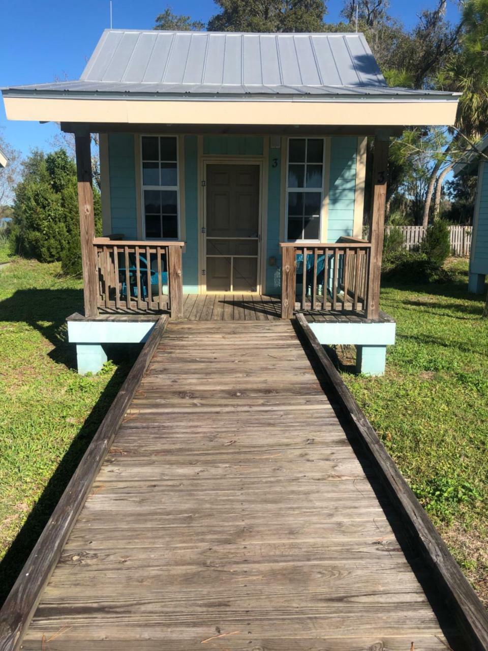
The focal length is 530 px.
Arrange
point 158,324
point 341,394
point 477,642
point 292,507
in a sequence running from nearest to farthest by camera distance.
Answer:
1. point 477,642
2. point 292,507
3. point 341,394
4. point 158,324

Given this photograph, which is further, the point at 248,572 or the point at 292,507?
the point at 292,507

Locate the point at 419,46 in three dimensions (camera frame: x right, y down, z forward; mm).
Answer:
(8553, -13603, 25797)

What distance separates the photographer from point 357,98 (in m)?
5.76

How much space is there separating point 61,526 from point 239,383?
247cm

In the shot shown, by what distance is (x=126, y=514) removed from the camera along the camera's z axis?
9.78 ft

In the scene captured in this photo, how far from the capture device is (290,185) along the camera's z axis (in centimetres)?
832

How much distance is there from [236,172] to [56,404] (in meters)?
4.64

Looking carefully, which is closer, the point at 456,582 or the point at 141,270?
the point at 456,582

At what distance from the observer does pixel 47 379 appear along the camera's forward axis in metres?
6.60

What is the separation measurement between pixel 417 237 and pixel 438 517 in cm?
1771

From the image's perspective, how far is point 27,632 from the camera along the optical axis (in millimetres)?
2170

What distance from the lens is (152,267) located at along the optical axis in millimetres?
7996

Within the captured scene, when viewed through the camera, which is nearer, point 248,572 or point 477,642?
point 477,642

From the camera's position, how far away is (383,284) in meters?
15.5

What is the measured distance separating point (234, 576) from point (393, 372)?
16.4 feet

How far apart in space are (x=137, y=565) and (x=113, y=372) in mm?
4571

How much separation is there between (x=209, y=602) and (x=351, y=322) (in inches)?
180

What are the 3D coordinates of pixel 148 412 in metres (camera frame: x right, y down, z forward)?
(-0.79, 0.71, 4.37)

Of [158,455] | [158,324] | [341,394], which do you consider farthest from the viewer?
[158,324]

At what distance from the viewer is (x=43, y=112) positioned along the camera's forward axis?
5.60m

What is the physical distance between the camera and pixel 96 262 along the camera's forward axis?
651cm

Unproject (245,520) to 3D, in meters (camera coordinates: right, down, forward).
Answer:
(0.01, 1.08, 2.94)
